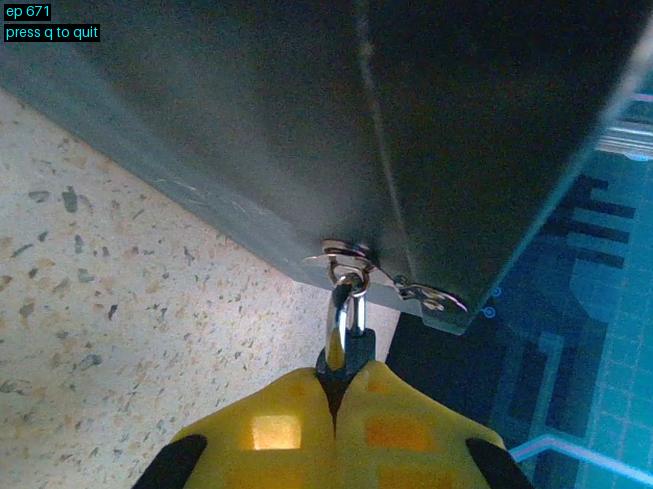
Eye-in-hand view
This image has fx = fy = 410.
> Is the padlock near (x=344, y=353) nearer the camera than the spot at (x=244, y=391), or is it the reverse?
padlock near (x=344, y=353)
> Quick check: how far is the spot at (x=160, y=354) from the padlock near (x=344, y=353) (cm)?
5.5
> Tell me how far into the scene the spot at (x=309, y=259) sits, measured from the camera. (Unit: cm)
11.9
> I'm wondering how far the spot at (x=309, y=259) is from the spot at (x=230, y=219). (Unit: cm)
2.7
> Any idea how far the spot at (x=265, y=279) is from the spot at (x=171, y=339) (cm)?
5.2
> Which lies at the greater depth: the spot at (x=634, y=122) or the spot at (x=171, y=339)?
spot at (x=634, y=122)
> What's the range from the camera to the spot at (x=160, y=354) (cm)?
11.5
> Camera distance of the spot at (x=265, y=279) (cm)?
16.3
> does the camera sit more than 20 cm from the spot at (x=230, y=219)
no
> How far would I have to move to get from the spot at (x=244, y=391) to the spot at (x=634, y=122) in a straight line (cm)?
76.7
